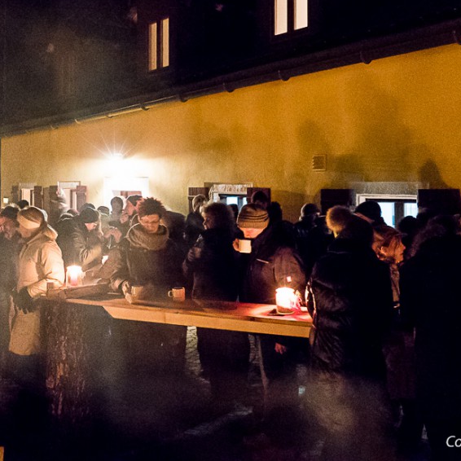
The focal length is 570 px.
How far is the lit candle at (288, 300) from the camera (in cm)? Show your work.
Endpoints: (284, 286), (284, 314)
Physical size: about 23.2 cm
Apparent size = 314 - 286 = 28 px
Distance from the camera = focal length * physical size / apparent size = 570 * 23.2 / 28 = 472.3 cm
